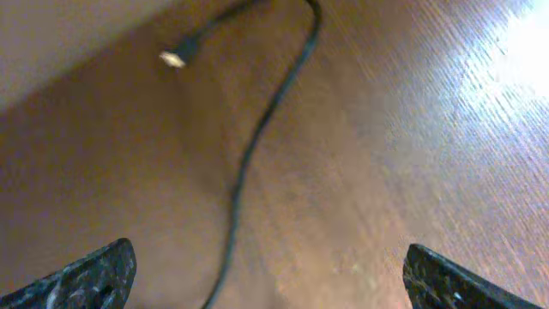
nearer item, the surface at (59, 30) vs the surface at (323, 295): The surface at (323, 295)
nearer item, the surface at (92, 293) vs the surface at (510, 108): The surface at (92, 293)
nearer item, the surface at (101, 127) vs the surface at (369, 98): The surface at (369, 98)
depth reading for the surface at (129, 205): 231 mm
3D distance between the surface at (92, 293) and the surface at (59, 30): 258 mm
